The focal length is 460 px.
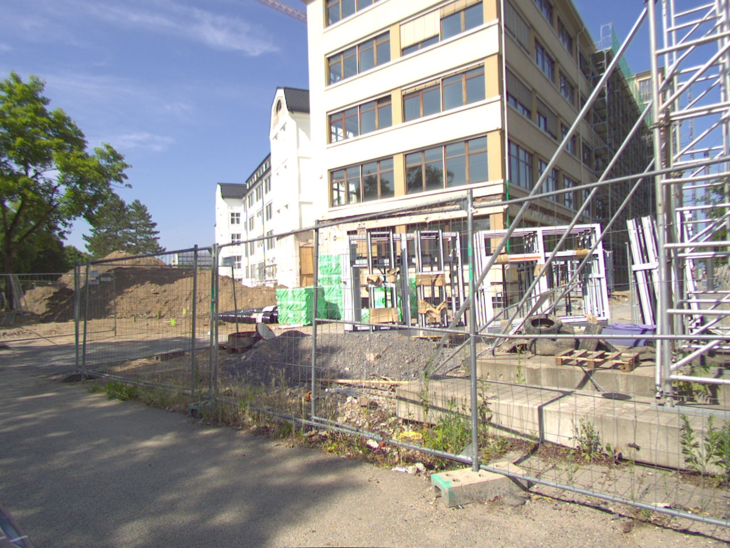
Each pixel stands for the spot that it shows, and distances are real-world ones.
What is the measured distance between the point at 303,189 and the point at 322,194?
12.7m

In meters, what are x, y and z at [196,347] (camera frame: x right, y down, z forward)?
(-4.23, 1.80, 11.25)

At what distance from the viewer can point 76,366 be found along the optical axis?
366 inches

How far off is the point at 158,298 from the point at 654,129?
2184 centimetres

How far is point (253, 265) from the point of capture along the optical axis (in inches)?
3003

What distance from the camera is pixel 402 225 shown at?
2720 centimetres

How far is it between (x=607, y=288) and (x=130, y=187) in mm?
22885

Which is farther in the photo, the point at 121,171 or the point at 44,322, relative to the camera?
the point at 121,171

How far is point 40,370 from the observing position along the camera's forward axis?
28.4ft

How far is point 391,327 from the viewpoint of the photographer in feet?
32.3

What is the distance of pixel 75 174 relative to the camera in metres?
20.2

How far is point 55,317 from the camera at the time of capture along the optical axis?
833 inches

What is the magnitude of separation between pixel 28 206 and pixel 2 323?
269 inches

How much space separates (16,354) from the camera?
11047 millimetres

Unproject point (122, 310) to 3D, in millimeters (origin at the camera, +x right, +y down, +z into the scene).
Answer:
(-11274, 1641, 20558)

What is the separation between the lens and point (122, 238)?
247 feet

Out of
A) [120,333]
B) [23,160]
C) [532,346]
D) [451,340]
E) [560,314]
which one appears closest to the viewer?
[532,346]

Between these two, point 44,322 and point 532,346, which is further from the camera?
point 44,322

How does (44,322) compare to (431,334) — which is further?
(44,322)

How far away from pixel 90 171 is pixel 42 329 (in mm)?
7962

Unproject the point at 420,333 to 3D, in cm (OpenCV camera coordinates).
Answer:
(122, 127, 1013)

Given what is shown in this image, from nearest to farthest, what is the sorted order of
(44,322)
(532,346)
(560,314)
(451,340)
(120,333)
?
1. (532,346)
2. (451,340)
3. (560,314)
4. (120,333)
5. (44,322)

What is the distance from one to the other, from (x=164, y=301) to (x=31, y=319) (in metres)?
5.76
